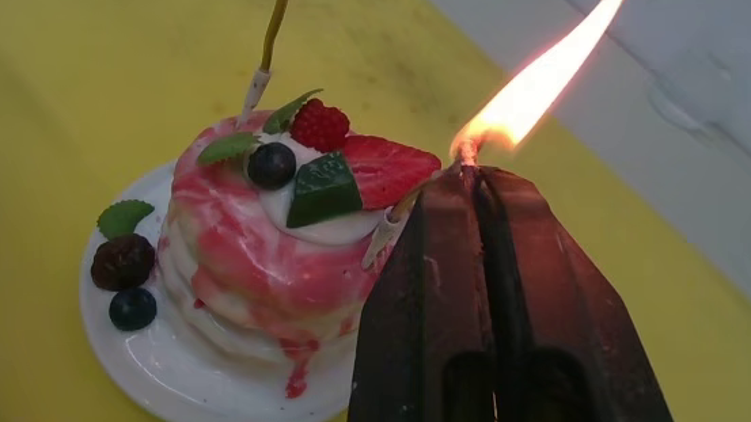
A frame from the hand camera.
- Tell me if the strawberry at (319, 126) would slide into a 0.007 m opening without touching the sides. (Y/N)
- N
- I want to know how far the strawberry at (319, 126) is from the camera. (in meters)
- 0.173 m
